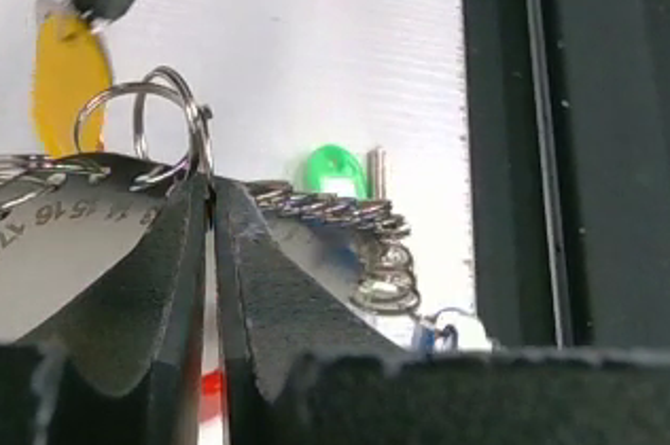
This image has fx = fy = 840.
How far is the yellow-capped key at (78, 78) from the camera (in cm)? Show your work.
Real size: about 1.8 cm
Edges: (35, 76), (111, 80)
Size in pixels = sqrt((111 - 35)^2 + (80 - 76)^2) = 76 px
Distance = focal length * real size / size in pixels = 840 * 1.8 / 76 = 19.9 cm
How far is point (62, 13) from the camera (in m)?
0.179
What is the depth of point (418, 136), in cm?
28.9
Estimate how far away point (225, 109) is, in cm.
28.4
